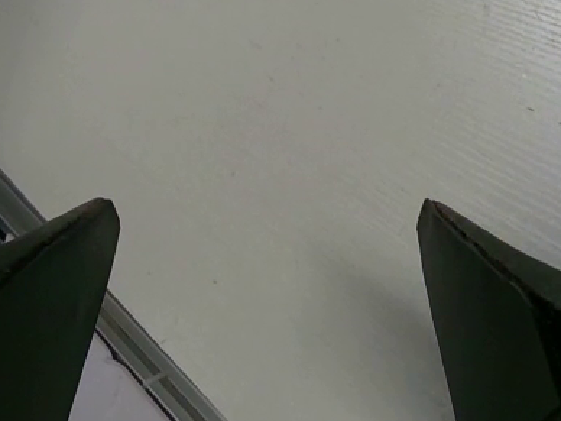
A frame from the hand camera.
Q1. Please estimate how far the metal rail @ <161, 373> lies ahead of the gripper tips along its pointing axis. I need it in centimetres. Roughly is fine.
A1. 4

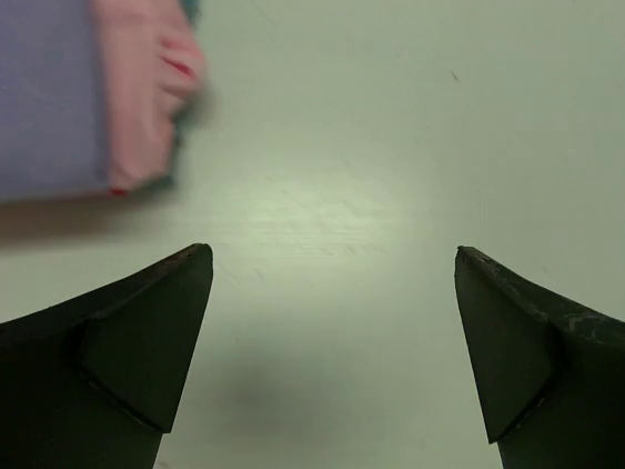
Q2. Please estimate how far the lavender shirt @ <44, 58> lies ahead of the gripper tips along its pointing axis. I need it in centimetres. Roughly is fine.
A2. 14

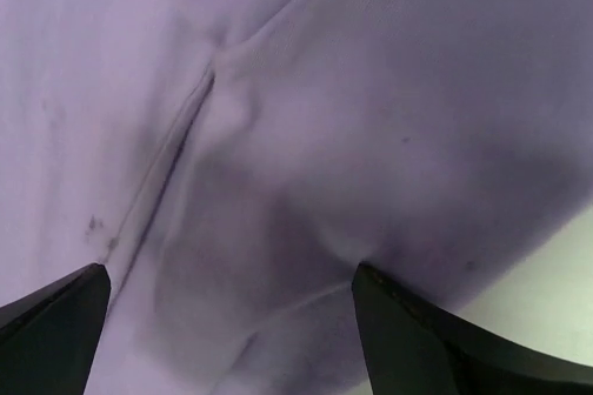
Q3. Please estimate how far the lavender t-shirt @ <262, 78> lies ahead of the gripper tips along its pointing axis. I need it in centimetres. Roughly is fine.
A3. 3

